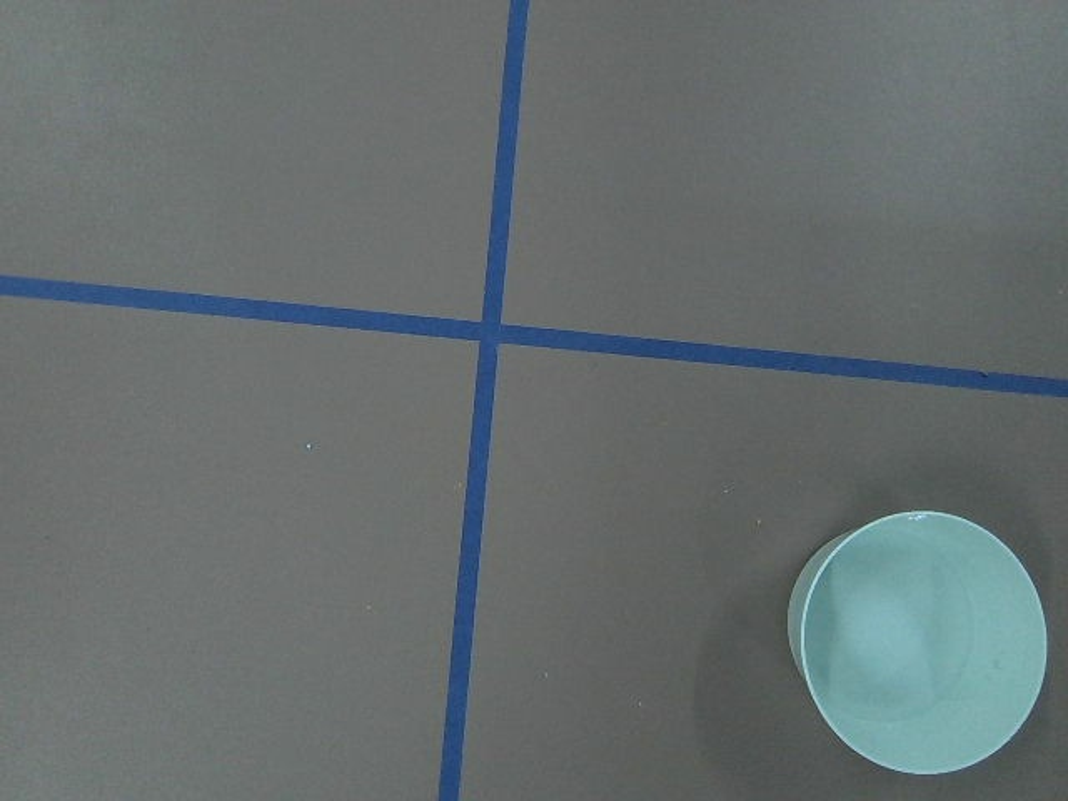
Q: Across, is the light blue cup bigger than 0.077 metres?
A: Yes
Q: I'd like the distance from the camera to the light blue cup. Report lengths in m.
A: 0.410 metres
